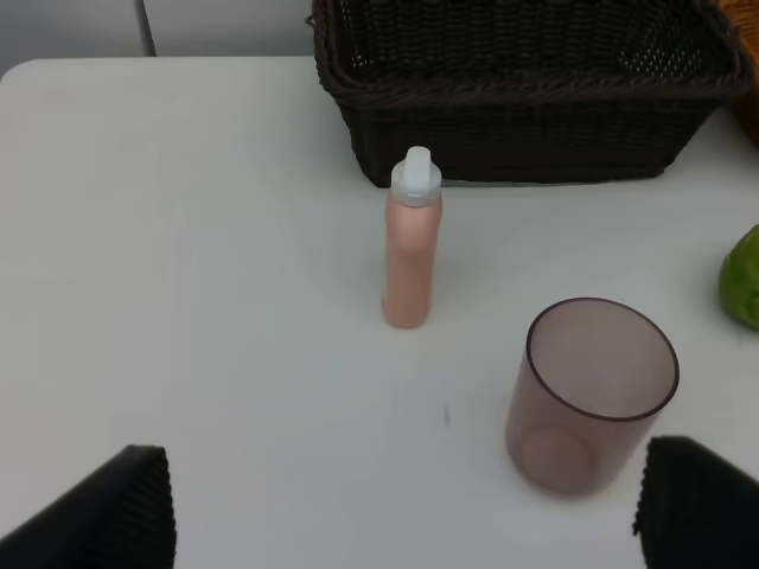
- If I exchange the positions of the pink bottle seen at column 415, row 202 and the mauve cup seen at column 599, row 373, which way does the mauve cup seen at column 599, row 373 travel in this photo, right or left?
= left
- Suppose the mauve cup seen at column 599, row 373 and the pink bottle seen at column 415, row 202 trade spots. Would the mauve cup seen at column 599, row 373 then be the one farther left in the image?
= yes
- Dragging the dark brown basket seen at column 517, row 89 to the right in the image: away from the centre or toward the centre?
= away from the centre
